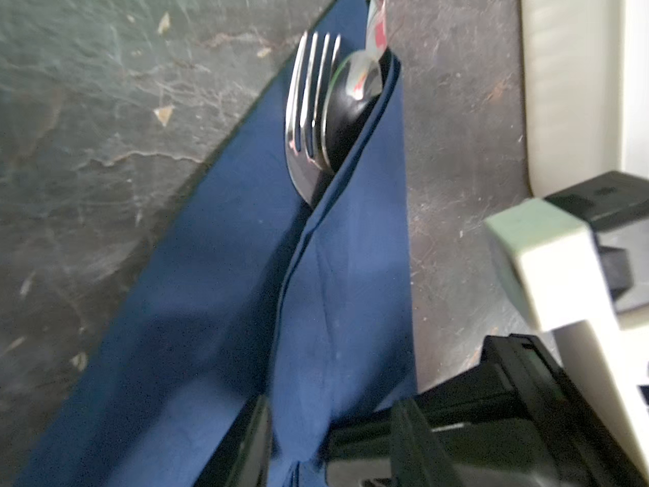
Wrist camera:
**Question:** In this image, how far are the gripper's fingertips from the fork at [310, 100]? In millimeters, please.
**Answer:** roughly 102 mm

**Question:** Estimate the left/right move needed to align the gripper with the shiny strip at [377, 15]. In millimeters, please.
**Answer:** right by 24 mm

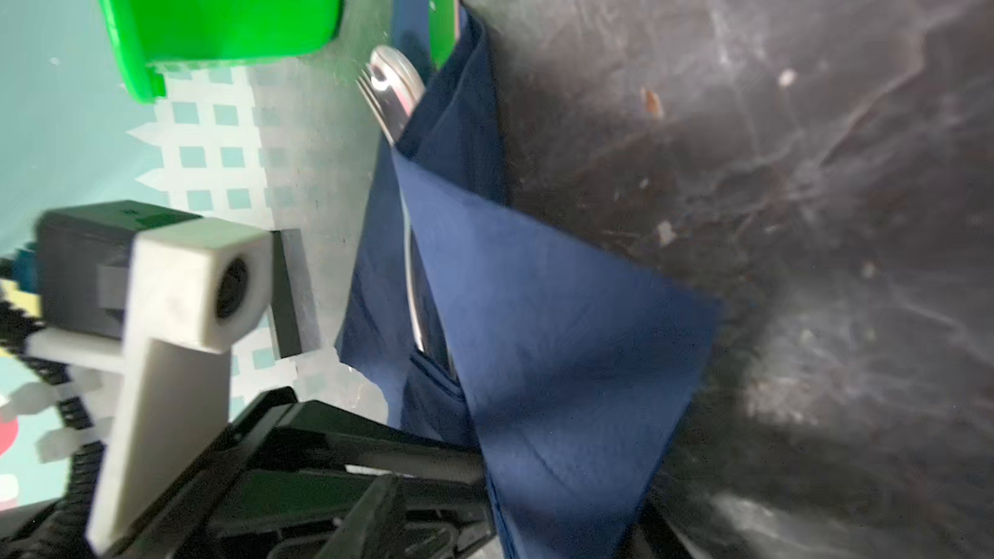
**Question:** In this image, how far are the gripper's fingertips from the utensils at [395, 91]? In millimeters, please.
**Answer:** roughly 129 mm

